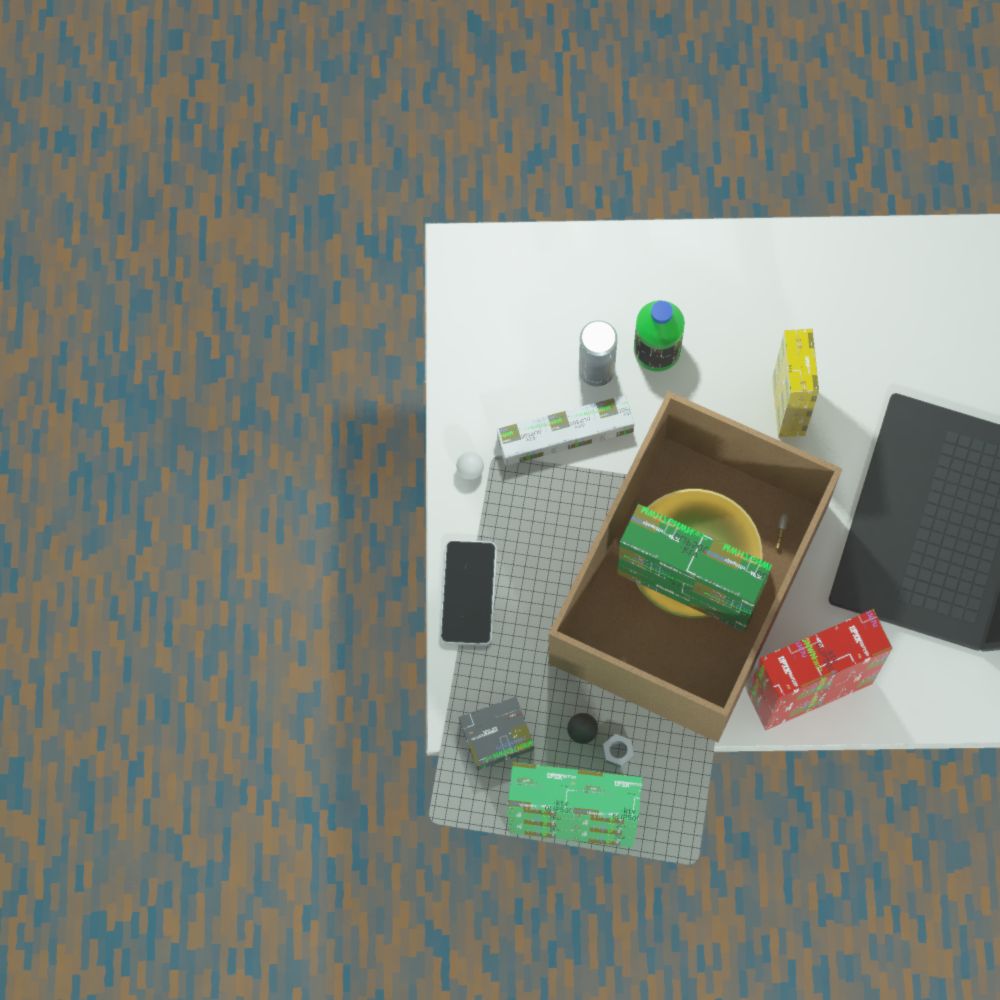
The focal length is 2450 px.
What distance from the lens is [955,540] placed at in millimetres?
3457

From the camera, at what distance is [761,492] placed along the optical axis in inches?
137.48

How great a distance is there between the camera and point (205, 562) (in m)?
4.208

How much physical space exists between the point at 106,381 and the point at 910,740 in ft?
5.417

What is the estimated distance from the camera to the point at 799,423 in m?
3.467

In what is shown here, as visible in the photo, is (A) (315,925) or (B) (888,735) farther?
(A) (315,925)

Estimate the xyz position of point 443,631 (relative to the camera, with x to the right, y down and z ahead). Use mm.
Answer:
(-79, 184, 3434)

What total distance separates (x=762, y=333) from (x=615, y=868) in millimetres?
989

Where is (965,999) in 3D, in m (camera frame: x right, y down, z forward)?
(0.752, 0.807, 3.967)

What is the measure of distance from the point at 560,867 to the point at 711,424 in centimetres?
98.9

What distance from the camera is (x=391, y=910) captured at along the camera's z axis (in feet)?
13.207

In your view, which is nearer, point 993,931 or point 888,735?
point 888,735

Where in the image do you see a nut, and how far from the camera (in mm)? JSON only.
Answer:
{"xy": [623, 742], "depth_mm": 3371}

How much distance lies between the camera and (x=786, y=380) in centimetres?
337.8

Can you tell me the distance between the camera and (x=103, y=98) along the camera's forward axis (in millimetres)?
4474

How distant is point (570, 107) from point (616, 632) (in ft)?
4.456

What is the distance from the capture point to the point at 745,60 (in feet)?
14.683

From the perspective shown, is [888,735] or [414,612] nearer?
[888,735]
